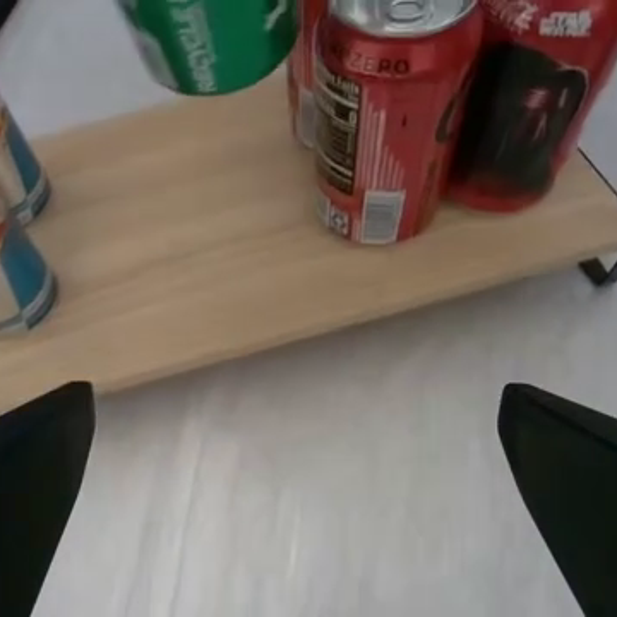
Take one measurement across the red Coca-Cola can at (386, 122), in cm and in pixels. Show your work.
Physical size ≈ 5.7 cm
Endpoints: (317, 122), (458, 122)
Size in pixels = 458 - 317 = 141 px
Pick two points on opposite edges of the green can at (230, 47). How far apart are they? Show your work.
Physical size ≈ 5.1 cm
Endpoints: (139, 47), (290, 47)
Size in pixels = 290 - 139 = 151 px
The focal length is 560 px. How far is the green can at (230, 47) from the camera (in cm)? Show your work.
Depth = focal length * physical size / size in pixels = 560 * 5.1 / 151 = 18.9 cm
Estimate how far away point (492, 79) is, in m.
0.227
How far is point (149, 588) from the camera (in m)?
0.263
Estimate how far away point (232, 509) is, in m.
0.276
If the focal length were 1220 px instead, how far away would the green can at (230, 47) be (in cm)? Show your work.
Depth = focal length * physical size / size in pixels = 1220 * 5.1 / 151 = 41.2 cm
